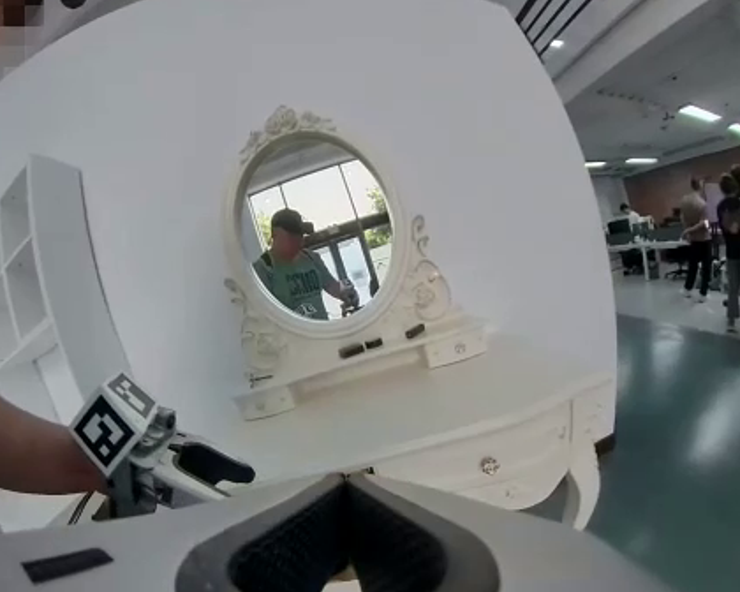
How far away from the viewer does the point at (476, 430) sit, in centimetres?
41.3
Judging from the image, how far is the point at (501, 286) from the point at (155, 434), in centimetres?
91.9
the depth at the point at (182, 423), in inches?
30.6
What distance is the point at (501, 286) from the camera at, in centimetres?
83.2
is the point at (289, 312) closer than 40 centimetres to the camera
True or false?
False
